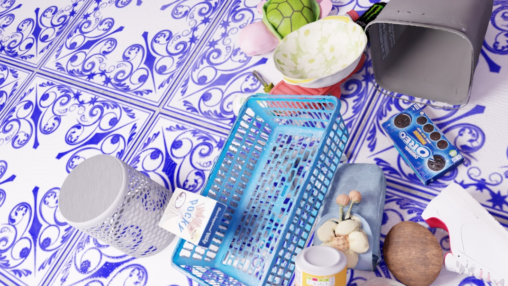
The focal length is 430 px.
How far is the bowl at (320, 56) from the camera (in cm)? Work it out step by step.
Edges: (273, 52), (364, 51)
Real span across the line of sight ≈ 18.1 cm
Span in the image = √((364 − 273)² + (52 − 51)²) = 91 px
Depth = focal length × real span / span in the image = 430 × 18.1 / 91 = 85.5 cm
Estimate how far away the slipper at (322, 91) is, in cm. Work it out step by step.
Edges: (268, 93), (364, 62)
Real span across the line of sight ≈ 21.4 cm
Span in the image = √((364 − 268)² + (93 − 62)²) = 101 px
Depth = focal length × real span / span in the image = 430 × 21.4 / 101 = 91.1 cm
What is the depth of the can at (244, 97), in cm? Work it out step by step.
Edges: (232, 107), (267, 94)
Real span across the line of sight ≈ 8.3 cm
Span in the image = √((267 − 232)² + (107 − 94)²) = 37 px
Depth = focal length × real span / span in the image = 430 × 8.3 / 37 = 96.5 cm
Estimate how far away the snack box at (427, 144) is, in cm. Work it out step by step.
Edges: (395, 114), (443, 174)
Real span across the line of sight ≈ 14.4 cm
Span in the image = √((443 − 395)² + (174 − 114)²) = 77 px
Depth = focal length × real span / span in the image = 430 × 14.4 / 77 = 80.4 cm
